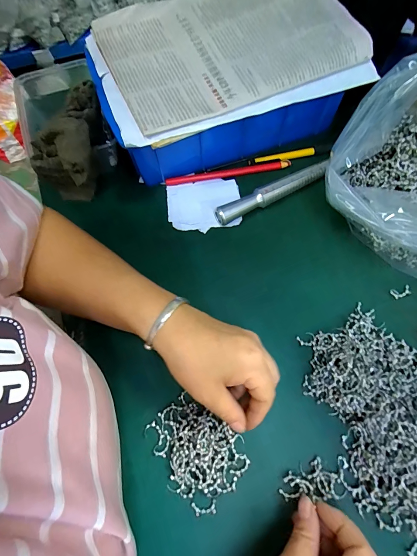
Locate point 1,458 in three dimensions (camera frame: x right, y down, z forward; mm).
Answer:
(-100, 88, 144)

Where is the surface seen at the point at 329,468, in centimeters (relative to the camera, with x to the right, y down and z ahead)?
(11.0, 17.3, 27.0)

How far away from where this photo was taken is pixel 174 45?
34.2 cm

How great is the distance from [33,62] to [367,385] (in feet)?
7.385

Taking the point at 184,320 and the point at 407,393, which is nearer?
the point at 184,320

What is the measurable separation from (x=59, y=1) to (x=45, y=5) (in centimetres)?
11.2

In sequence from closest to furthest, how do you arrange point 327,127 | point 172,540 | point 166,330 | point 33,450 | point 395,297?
1. point 33,450
2. point 166,330
3. point 172,540
4. point 395,297
5. point 327,127

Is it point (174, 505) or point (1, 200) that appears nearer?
point (1, 200)

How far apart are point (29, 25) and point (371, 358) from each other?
7.924 ft

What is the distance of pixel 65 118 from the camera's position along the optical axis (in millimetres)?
317

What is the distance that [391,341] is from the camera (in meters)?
0.301

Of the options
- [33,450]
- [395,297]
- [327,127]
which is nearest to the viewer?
[33,450]

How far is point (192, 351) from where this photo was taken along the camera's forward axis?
22.2 cm

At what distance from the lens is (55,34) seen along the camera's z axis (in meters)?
1.746

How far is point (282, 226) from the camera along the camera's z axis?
1.218ft

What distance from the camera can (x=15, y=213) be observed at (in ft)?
0.780

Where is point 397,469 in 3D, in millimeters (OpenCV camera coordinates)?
(161, 163, 253)

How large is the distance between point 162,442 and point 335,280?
0.250 meters

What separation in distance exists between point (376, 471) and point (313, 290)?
0.176 meters

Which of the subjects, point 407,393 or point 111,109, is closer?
point 407,393

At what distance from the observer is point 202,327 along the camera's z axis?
23.3cm

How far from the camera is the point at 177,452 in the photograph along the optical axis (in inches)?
10.70

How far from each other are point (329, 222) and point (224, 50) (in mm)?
231
